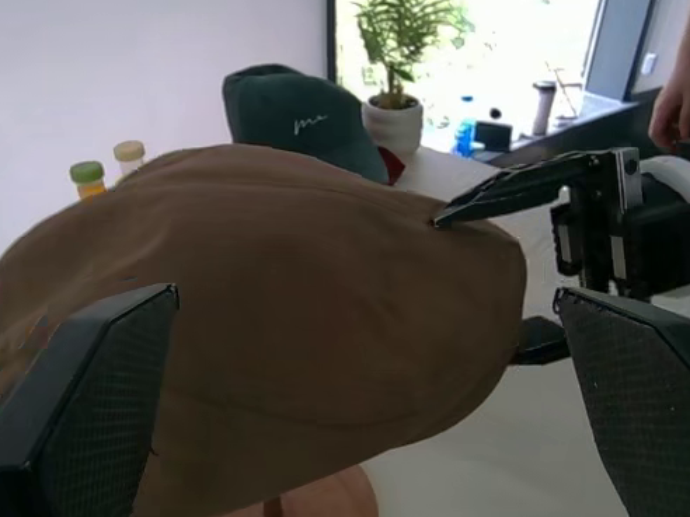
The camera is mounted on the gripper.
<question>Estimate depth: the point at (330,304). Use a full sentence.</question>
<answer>The depth of the point at (330,304) is 20cm.</answer>
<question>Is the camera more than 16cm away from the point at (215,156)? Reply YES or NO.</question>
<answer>YES</answer>
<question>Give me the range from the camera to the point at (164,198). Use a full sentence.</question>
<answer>From the lens, the point at (164,198) is about 22cm away.</answer>
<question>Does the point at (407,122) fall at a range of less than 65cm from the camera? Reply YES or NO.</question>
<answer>NO</answer>
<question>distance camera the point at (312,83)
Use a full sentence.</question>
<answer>From where the picture was taken, the point at (312,83) is about 73cm away.</answer>
